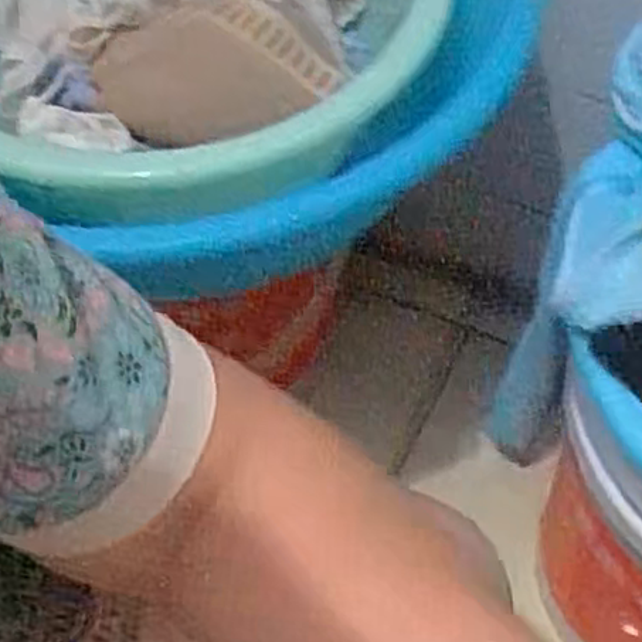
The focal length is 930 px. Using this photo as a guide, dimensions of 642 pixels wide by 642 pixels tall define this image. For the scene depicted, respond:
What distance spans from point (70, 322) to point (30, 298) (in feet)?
0.046

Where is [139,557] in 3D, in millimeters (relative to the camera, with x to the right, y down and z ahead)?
(-65, 85, 337)

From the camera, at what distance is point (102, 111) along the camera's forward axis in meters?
0.595

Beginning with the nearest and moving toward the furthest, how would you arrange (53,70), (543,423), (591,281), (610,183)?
(591,281)
(610,183)
(53,70)
(543,423)

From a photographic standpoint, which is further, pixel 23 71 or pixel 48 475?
pixel 23 71

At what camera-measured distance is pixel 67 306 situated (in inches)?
10.92

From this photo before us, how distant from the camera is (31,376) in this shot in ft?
0.878

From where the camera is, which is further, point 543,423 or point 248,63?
point 543,423

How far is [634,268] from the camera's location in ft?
1.576

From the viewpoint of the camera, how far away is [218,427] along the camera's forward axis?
1.081ft

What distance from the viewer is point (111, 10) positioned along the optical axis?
596 mm

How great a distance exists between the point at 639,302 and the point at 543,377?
373 millimetres

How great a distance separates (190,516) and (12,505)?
70 mm

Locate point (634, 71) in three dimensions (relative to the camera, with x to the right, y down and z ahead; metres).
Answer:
(0.178, -0.142, 0.528)

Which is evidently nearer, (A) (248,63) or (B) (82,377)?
(B) (82,377)

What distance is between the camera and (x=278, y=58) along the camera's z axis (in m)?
0.572

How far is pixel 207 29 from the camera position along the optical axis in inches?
22.65

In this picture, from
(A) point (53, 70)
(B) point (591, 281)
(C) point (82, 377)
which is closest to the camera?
(C) point (82, 377)

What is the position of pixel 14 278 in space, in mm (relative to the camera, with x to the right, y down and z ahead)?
(-87, -12, 265)

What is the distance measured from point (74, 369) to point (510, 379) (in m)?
0.607

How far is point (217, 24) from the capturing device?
57.3 cm

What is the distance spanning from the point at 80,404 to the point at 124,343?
0.026 meters

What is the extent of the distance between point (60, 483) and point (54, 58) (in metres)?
0.420
